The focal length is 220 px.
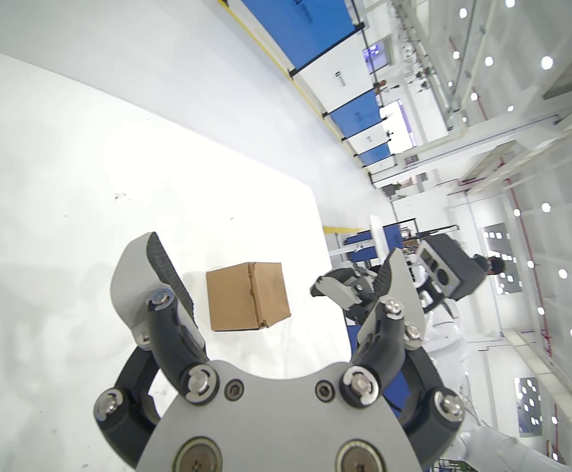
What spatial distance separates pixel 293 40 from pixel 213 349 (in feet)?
12.215

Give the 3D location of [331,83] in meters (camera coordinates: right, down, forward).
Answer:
(0.926, -2.751, 3.602)

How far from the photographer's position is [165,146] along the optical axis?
302 mm

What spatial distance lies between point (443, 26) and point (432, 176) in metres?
3.459

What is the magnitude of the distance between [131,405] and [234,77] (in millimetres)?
2336

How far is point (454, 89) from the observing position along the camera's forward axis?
4.656 meters

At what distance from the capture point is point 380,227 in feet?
8.350

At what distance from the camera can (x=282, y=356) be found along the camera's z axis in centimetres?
40.3

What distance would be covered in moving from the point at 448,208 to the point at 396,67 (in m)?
3.864

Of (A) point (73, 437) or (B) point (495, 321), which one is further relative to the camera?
(B) point (495, 321)

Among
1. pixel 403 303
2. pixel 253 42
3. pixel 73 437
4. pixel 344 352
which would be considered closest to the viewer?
pixel 403 303

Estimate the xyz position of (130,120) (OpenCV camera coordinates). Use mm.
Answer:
(-193, -159, 267)

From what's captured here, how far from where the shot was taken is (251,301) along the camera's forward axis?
0.263 m

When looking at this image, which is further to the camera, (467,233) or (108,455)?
(467,233)

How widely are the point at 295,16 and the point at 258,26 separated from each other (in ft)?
1.482

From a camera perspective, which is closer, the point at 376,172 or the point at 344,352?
the point at 344,352

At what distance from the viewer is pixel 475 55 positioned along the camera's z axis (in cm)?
375.2

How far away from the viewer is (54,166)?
0.190 m

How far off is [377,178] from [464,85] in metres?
2.732

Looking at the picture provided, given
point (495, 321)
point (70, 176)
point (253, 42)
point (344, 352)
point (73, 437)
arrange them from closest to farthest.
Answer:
point (73, 437), point (70, 176), point (344, 352), point (253, 42), point (495, 321)

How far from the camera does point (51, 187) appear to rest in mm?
185

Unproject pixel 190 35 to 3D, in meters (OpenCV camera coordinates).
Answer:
(-0.630, -1.476, 1.433)

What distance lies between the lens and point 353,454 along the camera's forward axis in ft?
0.153
